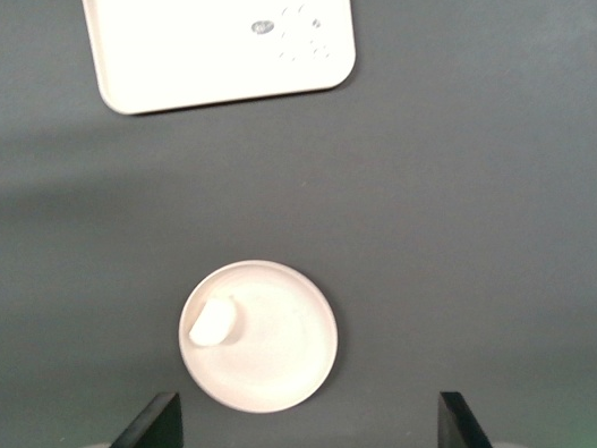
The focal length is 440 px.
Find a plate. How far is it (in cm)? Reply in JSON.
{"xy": [258, 337], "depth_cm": 56.7}
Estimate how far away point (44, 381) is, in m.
0.593
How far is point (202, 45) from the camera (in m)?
0.515
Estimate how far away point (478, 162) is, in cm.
52.7
